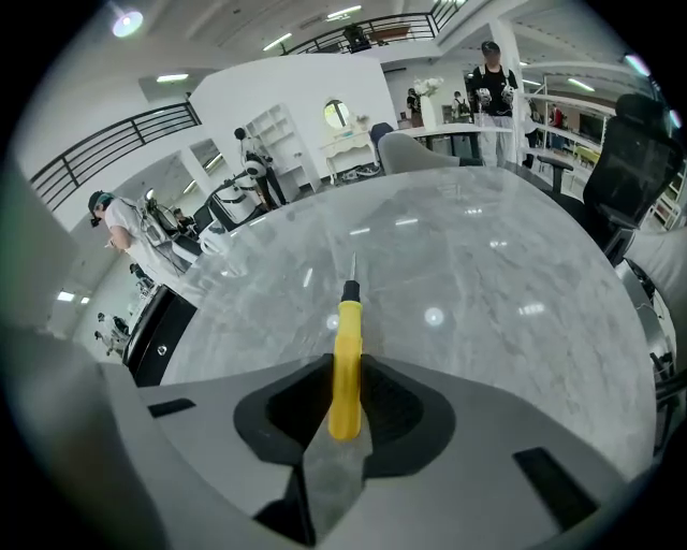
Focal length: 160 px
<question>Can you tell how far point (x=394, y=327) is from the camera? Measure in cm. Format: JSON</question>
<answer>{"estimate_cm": 13.8}</answer>
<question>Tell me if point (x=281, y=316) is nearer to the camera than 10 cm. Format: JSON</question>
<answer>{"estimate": false}</answer>
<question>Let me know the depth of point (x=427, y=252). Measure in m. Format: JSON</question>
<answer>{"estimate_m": 0.176}</answer>
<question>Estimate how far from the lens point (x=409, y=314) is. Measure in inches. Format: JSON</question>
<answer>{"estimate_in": 5.5}</answer>
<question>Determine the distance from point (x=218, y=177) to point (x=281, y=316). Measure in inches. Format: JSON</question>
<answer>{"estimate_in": 289.5}</answer>
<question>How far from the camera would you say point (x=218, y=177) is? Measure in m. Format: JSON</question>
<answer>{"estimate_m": 4.500}</answer>
